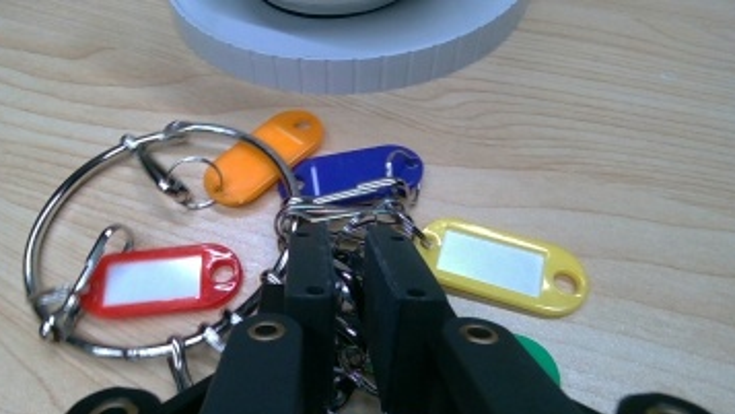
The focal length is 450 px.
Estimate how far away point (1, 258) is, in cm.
14.4
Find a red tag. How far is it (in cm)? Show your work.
Position in the image: (165, 281)
Opposite edges: (89, 288), (239, 272)
Size in the image = √((239 − 89)² + (288 − 272)²) = 151 px
Real size ≈ 4.5 cm
Depth = focal length × real size / size in the image = 450 × 4.5 / 151 = 13.4 cm
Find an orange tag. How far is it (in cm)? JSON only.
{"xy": [291, 130], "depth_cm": 16.0}
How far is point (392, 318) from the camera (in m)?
0.08
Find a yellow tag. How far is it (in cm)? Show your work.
Position in the image: (501, 266)
Opposite edges: (494, 300), (511, 236)
Size in the image = √((511 − 494)² + (300 − 236)²) = 66 px
Real size ≈ 1.9 cm
Depth = focal length × real size / size in the image = 450 × 1.9 / 66 = 13.0 cm
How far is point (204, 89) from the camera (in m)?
0.18
